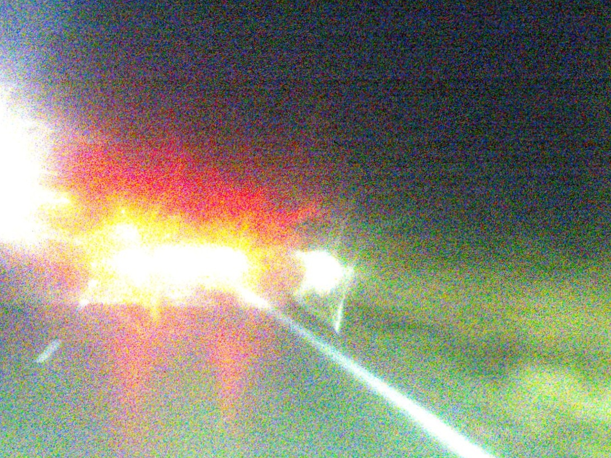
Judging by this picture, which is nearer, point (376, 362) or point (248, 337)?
point (376, 362)

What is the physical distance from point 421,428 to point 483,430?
2.48 metres

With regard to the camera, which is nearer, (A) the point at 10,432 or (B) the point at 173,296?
(A) the point at 10,432

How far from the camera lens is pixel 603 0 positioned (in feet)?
86.1

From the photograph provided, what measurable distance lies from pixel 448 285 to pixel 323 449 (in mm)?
19263

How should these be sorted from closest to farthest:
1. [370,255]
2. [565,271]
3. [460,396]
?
[460,396] → [565,271] → [370,255]

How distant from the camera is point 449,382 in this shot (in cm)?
1794

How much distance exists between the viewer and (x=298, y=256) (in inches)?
1163

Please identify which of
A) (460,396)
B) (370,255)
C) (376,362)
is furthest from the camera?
(370,255)

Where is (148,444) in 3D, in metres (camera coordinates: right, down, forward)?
(-1.08, 1.47, 13.09)

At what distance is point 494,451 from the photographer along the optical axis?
13046mm

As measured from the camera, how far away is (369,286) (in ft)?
125

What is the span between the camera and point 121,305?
29.2m

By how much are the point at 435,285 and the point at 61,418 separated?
17.8 meters

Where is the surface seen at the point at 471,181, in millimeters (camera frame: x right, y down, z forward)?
(3786, -1086, 43878)

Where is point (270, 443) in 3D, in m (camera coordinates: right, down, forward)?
(-0.24, 1.47, 13.19)

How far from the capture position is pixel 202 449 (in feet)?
41.5

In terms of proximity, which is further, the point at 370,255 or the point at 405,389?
the point at 370,255

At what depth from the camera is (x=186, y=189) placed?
96.6 feet

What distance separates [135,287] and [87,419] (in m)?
13.7

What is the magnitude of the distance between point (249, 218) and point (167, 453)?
16.6 m

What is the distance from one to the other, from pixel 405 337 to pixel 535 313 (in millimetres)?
1723

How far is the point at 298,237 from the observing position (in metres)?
29.5
